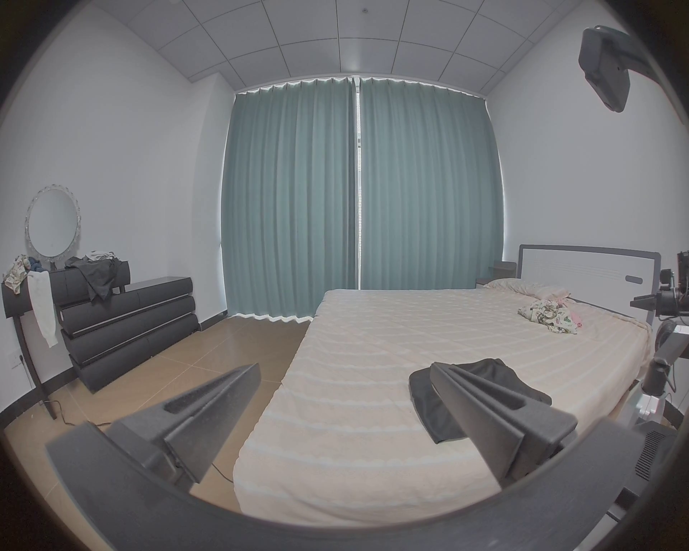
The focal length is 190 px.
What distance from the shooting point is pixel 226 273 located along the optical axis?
6.452 ft

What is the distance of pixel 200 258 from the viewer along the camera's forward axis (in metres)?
1.585

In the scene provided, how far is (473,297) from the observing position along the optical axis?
1.242 metres

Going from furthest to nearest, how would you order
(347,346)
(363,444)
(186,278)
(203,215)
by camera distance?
(203,215) > (186,278) > (347,346) > (363,444)

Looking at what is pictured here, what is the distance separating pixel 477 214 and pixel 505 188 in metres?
0.554

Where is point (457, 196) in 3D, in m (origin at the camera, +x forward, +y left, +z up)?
(1.773, -1.264, 0.882)

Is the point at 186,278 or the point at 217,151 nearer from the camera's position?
the point at 186,278

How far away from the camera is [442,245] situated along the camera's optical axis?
1862mm

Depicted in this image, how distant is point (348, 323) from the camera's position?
86.0cm

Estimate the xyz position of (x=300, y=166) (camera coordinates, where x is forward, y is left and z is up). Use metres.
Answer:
(1.789, 0.463, 1.166)

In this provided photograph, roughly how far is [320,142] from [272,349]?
2.094 metres

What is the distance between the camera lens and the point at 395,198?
1.804 metres

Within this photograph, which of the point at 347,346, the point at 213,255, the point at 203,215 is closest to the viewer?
the point at 347,346

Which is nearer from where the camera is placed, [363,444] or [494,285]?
[363,444]

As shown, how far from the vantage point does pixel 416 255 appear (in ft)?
6.195

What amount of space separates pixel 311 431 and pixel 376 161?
2.124m

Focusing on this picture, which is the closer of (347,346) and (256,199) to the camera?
(347,346)

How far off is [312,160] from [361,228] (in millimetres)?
913

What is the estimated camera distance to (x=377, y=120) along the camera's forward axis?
65.68 inches

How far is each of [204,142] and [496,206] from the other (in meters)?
3.344

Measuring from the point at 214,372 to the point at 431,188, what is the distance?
8.287ft

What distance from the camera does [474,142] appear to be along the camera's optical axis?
64.89 inches

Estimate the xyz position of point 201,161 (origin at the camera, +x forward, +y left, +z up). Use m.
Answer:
(1.409, 1.440, 1.155)
